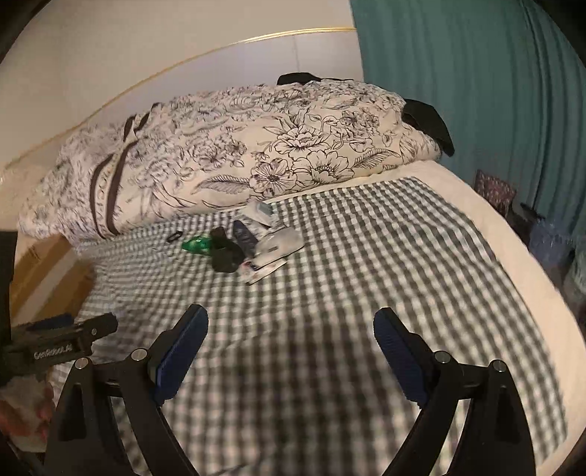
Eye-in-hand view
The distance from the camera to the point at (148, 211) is 48.3 cm.
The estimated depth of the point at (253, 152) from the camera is 50.4 cm.
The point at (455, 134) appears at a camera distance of 109.8 cm.
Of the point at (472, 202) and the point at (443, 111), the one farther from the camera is the point at (443, 111).
